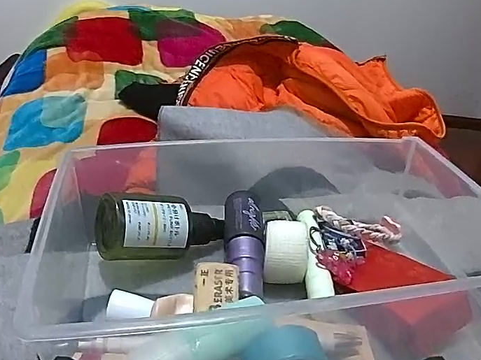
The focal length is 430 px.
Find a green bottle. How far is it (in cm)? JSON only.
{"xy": [135, 226], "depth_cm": 24.1}
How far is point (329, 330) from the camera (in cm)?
16.5
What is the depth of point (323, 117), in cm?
52.8
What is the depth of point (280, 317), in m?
0.15
